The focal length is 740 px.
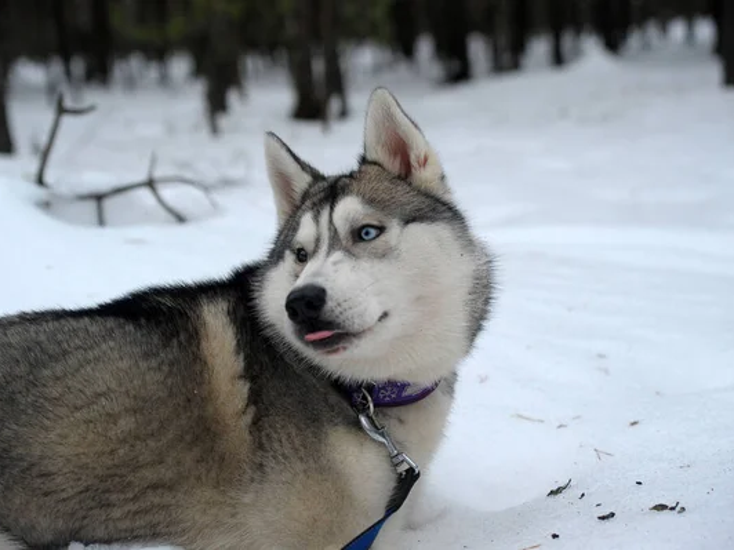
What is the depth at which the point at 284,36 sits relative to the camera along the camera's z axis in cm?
2665

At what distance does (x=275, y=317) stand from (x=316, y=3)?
15213mm

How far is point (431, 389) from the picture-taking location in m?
2.85

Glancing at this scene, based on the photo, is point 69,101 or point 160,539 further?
point 69,101

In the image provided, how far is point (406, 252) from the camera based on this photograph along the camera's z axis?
2.71 m

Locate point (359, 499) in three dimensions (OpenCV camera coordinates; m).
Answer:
(-0.03, 0.80, 2.63)

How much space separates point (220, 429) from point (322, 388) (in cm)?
40

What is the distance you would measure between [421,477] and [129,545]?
1110 millimetres

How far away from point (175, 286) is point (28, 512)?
1.03 meters

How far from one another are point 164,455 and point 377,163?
1.43 m

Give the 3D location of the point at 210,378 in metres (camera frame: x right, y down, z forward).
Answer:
(-0.56, 0.37, 2.66)

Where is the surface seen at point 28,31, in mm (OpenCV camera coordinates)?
(-16808, -12118, 36690)

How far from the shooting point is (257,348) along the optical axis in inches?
110

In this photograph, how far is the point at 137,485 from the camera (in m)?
2.50

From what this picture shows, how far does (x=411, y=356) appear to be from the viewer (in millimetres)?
2721

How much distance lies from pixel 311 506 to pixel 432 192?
1.32 m

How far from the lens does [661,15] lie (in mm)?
44671

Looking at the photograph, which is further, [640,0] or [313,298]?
[640,0]

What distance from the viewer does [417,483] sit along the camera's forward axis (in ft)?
9.52

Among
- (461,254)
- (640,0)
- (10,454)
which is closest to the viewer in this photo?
(10,454)

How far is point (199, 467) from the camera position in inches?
100

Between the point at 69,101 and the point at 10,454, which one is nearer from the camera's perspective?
the point at 10,454

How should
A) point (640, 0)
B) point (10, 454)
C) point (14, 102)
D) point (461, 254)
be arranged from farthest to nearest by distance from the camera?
point (640, 0) → point (14, 102) → point (461, 254) → point (10, 454)
